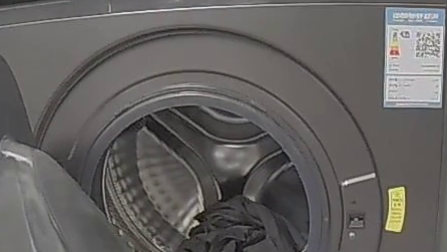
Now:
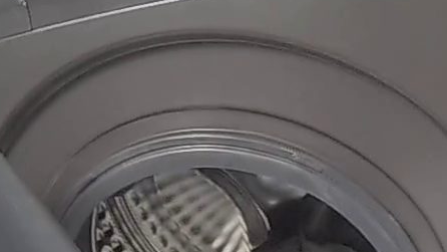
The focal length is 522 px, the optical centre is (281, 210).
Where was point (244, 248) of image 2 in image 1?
[200, 206]
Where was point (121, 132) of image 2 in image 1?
[151, 81]
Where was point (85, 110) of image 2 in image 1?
[131, 66]
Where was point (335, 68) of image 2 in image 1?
[278, 54]
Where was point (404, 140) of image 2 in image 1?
[312, 98]
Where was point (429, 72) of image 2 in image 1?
[327, 60]
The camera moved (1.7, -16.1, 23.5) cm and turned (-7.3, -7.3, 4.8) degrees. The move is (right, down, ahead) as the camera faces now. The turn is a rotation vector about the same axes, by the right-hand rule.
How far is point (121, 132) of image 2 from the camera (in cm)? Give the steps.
Match in image 1: (151, 81)
Lens distortion: too large to triangulate
Depth by eye ≈ 34.8 cm
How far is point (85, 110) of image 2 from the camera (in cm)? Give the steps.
Match in image 1: (131, 66)
Lens distortion: too large to triangulate
Depth by eye ≈ 34.1 cm
